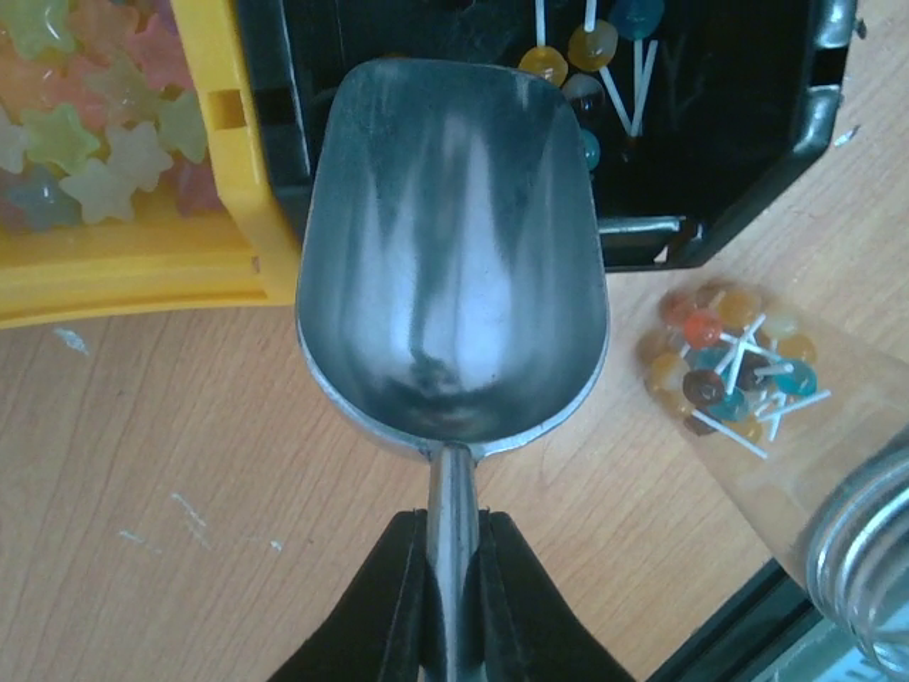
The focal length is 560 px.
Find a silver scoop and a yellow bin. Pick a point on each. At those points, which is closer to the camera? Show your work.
Silver scoop: at (452, 256), depth ≈ 11.1 cm
Yellow bin: at (158, 262), depth ≈ 16.1 cm
Compare the depths: 11.1 < 16.1
Closer: silver scoop
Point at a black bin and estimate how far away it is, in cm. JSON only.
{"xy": [739, 158], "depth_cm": 13.5}
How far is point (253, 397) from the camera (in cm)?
22.0
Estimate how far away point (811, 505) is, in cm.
13.7
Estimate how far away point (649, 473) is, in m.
0.246
